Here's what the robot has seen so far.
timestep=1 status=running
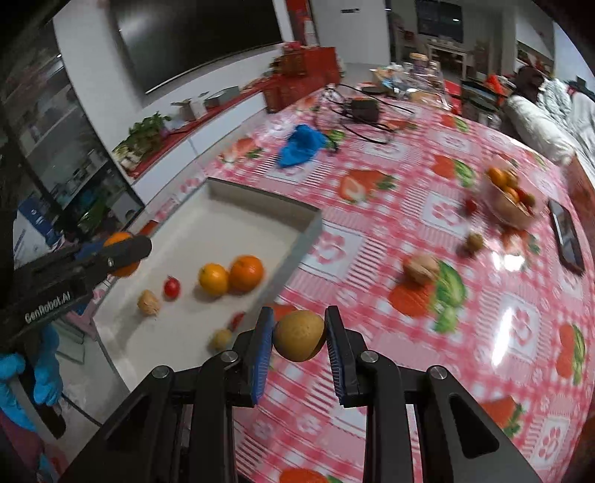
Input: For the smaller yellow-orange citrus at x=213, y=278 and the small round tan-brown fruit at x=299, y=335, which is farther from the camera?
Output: smaller yellow-orange citrus
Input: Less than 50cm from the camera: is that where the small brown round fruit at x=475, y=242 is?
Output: yes
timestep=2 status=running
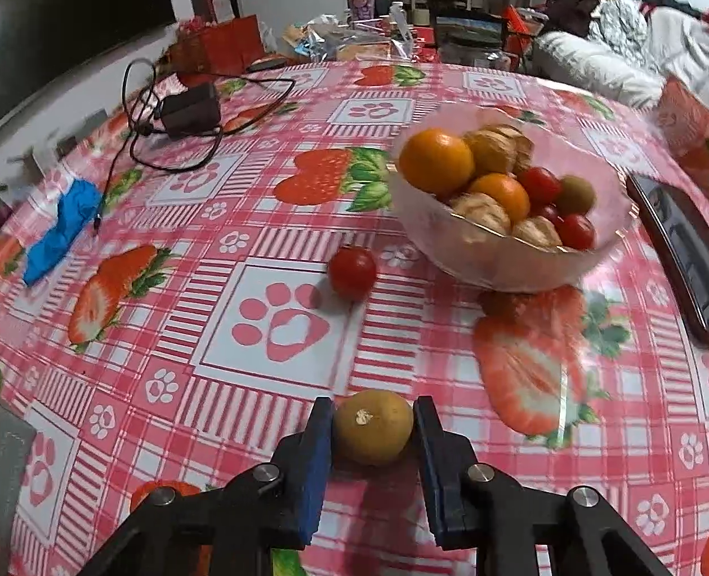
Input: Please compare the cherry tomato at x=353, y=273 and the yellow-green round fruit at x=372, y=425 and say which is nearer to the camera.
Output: yellow-green round fruit
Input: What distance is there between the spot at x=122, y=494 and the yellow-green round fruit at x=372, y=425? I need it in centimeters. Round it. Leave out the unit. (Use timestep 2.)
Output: 12
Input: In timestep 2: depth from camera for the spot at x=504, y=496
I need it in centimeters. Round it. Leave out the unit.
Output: 6
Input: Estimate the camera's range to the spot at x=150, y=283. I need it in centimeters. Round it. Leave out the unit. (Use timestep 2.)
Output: 18
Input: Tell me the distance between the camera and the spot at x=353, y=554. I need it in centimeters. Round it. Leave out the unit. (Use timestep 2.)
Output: 9
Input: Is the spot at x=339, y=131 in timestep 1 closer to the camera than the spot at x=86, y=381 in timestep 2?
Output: no
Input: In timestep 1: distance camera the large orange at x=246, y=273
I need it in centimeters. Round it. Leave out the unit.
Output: 22
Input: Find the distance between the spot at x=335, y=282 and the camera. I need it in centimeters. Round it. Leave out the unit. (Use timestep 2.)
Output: 15
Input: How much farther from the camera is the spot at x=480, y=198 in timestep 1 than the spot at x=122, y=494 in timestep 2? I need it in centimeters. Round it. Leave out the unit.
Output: 15
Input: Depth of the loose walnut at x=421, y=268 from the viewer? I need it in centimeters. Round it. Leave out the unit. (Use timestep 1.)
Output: 20
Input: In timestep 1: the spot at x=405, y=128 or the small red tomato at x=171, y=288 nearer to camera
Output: small red tomato at x=171, y=288
